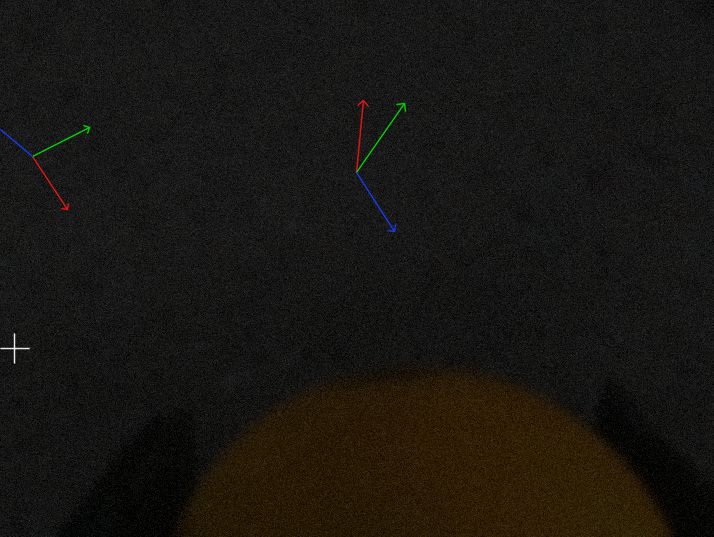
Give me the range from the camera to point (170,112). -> About 17.8cm.
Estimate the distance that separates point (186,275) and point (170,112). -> Just about 2.9cm.
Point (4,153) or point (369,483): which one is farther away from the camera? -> Point (4,153) lies farther out.
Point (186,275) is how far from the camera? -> 16.6cm or so.
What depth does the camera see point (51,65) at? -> Maybe 18.1cm.
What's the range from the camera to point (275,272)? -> It's roughly 16.8cm from the lens.
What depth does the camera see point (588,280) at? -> It's roughly 17.2cm from the lens.
